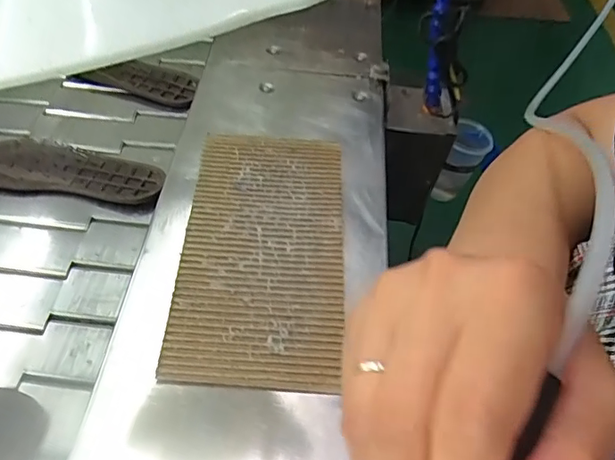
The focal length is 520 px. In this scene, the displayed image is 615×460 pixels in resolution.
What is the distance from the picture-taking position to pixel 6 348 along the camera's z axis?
0.480 m

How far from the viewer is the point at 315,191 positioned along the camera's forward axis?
567 mm

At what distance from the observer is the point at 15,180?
0.603m

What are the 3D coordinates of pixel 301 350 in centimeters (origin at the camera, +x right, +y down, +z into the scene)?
(-0.6, 10.5, 45.0)

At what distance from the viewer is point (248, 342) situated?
1.477 feet

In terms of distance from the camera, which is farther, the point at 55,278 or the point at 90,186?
the point at 90,186

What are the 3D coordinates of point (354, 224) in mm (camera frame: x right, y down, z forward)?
(49, -6, 544)

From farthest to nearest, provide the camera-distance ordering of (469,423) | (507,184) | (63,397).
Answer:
(63,397)
(507,184)
(469,423)

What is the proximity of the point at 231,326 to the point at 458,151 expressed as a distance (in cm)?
46.7

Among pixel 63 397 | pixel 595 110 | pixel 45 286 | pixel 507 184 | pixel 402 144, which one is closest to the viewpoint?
pixel 507 184

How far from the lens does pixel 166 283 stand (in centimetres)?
48.0

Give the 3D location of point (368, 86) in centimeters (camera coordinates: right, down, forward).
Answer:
(7.8, -18.6, 68.5)

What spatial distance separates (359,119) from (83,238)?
35.8 centimetres

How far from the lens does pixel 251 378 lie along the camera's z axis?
43.1 centimetres

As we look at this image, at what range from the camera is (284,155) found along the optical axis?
0.599 m

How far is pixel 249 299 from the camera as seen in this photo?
0.479m

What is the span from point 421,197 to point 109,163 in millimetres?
446

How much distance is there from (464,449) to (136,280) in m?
0.412

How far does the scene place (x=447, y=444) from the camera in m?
0.128

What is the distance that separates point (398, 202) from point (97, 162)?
43.2 centimetres

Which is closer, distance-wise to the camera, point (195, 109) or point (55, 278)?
point (55, 278)

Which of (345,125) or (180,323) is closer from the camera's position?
(180,323)

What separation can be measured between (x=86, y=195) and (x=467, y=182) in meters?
0.574
